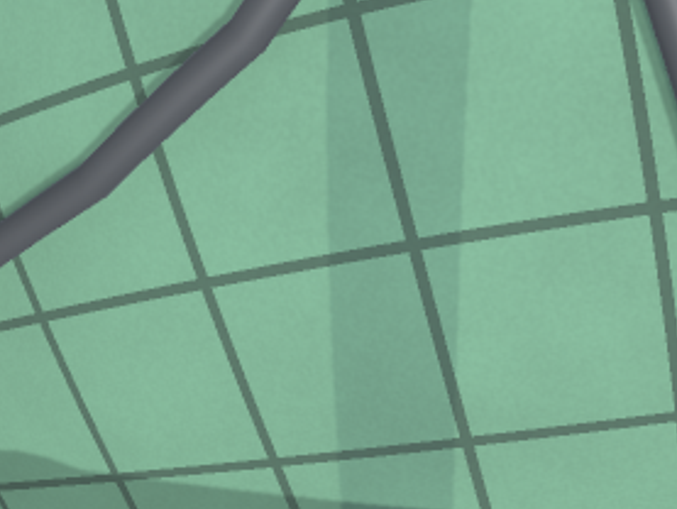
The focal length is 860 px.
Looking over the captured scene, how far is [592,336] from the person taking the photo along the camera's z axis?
4.24 inches

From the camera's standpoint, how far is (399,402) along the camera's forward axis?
0.120 metres

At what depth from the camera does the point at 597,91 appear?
9.5 cm

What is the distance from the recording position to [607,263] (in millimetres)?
103

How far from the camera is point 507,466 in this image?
0.119m
